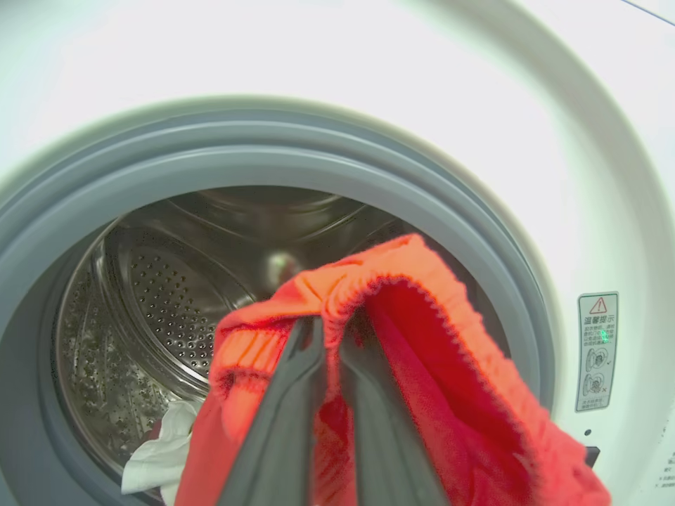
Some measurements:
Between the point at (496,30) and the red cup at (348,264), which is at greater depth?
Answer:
I don't see a red cup.
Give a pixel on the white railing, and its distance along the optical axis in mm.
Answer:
I don't see a white railing.
